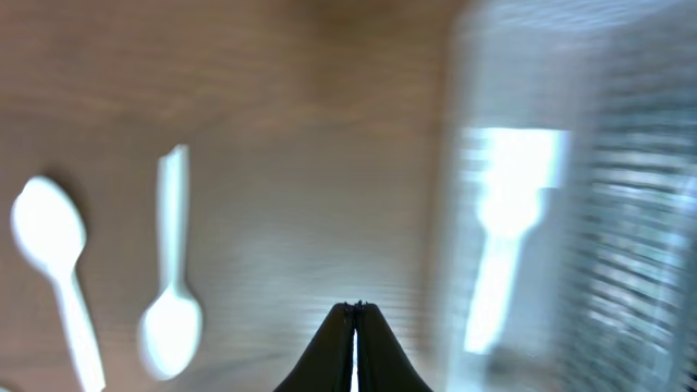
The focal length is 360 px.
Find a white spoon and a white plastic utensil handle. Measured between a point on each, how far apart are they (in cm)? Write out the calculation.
White spoon: at (45, 219), depth ≈ 24.6 cm
White plastic utensil handle: at (81, 338), depth ≈ 26.5 cm
Offset in the image plane ≈ 9.2 cm
Depth offset = 26.5 − 24.6 = 1.9 cm
Straight-line distance = √(offset in the image plane² + depth offset²) = √(9.2² + 1.9²) = 9.4 cm
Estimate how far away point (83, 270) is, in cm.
25.8
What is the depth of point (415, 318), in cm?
28.9
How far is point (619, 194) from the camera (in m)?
0.25
